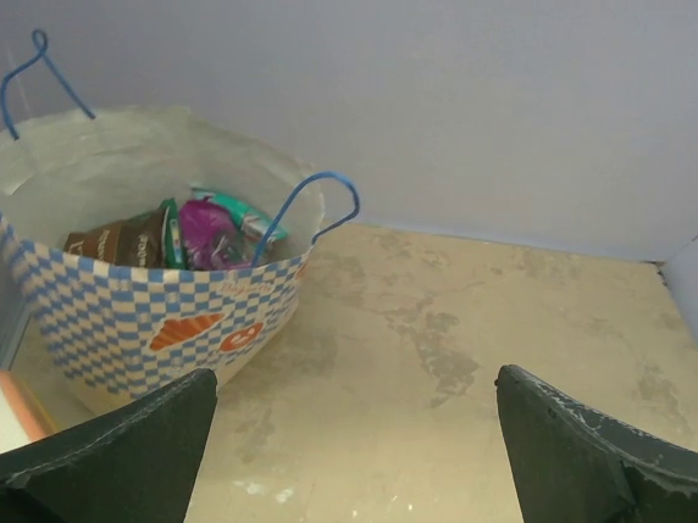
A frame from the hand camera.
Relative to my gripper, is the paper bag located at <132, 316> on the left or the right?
Left.

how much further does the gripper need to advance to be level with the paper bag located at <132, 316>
About 17.1 cm.

